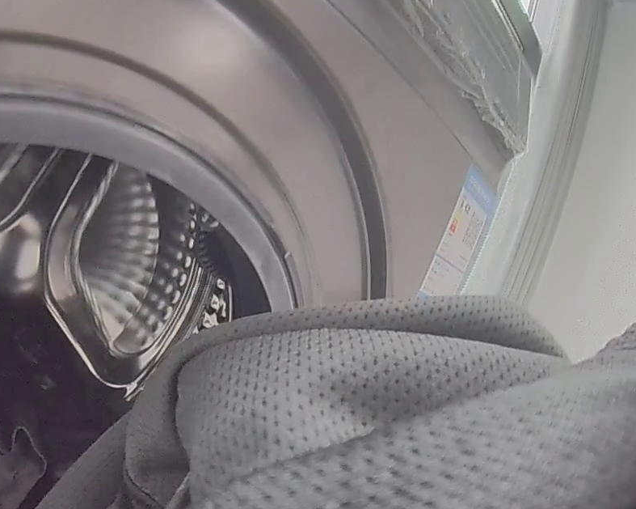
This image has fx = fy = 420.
Query: please estimate depth for the spot at 14,477
Give it in mm.
Result: 245 mm
Query: Tell me how far it is between the spot at 301,228 and the spot at 29,62. Give it in mm.
Result: 154 mm
Query: Let me know the depth of the spot at 329,72. Give it in mm.
Result: 200 mm
Query: Using depth, how far is the spot at 389,24 from the spot at 329,72 (mm)?
Result: 49 mm
